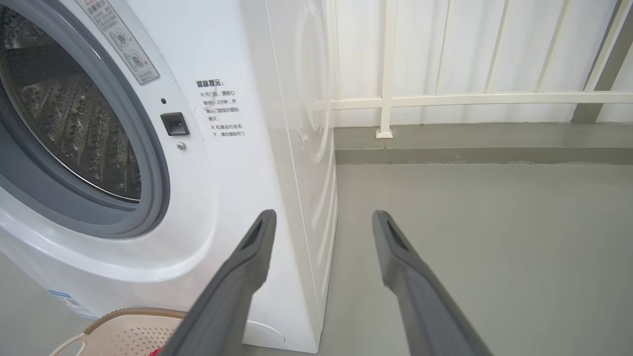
Query: Range to pixel (127, 284) in centimeters?
Result: 40.8 cm
Query: distance camera pixel (199, 70)
In centimeters, please.
Result: 18.6 cm
Query: Tell me the distance between pixel (532, 272) and pixel (341, 172). In centimeters, please.
Result: 72.5 cm
Query: camera to pixel (223, 156) distance pls
In centimeters, please.
Result: 22.7 cm
Query: what depth is pixel (169, 286) at
In centimeters, please.
Result: 39.0 cm
Query: Roughly how much farther back than pixel (204, 64) is pixel (341, 172) in centimeters?
Result: 90.3 cm
Query: distance pixel (169, 286) and pixel (199, 70)
In centimeters, please.
Result: 35.0 cm
Query: In this picture, how far from the camera is pixel (532, 272) in centimeters?
Result: 59.0 cm
